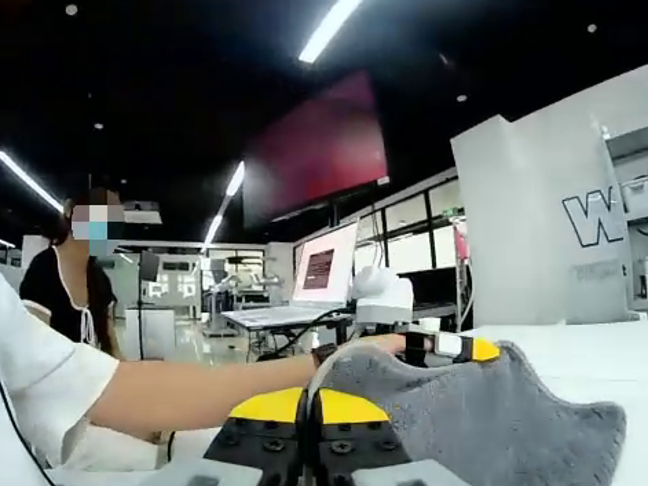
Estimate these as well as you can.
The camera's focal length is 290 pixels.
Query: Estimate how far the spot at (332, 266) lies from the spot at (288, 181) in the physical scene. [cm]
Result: 30.0 centimetres
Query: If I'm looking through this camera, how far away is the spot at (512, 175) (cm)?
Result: 232.5 centimetres
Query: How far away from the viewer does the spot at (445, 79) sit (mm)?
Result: 2174 millimetres
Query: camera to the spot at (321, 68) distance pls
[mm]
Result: 2216 millimetres
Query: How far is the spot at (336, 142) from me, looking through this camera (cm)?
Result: 75.6 centimetres
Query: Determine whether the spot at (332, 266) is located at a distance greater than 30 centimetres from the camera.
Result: Yes
